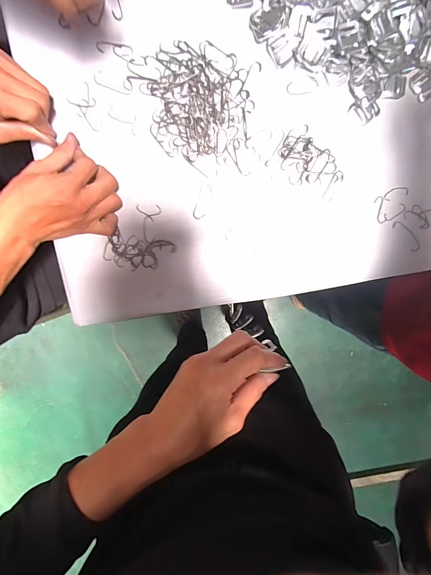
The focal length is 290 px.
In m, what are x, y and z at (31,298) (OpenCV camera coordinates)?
(-0.270, 0.016, 0.426)

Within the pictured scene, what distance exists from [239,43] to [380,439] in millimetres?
1521

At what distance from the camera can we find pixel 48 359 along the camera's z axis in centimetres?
120.4

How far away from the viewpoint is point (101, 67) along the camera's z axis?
0.34 metres

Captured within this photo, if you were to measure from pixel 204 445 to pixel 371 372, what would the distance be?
4.302 feet

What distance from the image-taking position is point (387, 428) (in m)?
1.29

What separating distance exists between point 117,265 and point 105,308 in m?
0.06

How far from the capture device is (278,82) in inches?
13.97

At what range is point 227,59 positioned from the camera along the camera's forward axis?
34.7 centimetres

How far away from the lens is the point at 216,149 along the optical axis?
0.36 metres

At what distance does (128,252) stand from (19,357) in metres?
1.11

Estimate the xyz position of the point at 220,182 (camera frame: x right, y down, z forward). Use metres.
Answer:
(0.007, -0.133, 0.366)

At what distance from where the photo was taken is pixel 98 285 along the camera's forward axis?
0.37 m

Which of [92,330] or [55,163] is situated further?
[92,330]

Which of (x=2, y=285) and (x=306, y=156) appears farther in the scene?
(x=306, y=156)

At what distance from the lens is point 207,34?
1.121 feet

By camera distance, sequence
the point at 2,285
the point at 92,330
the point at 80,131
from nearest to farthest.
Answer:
the point at 2,285
the point at 80,131
the point at 92,330

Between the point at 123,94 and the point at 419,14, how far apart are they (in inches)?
14.32

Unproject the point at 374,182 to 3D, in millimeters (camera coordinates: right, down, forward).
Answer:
(208, -137, 379)

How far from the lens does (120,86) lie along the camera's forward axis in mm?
344

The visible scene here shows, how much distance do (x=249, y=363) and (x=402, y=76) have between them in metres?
0.40

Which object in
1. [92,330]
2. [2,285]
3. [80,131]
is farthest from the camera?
[92,330]
